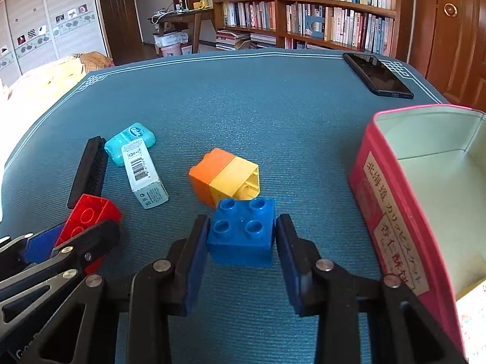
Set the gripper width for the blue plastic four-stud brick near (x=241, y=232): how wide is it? 2.9 centimeters
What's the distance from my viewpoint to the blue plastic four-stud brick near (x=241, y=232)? 10.4 centimeters
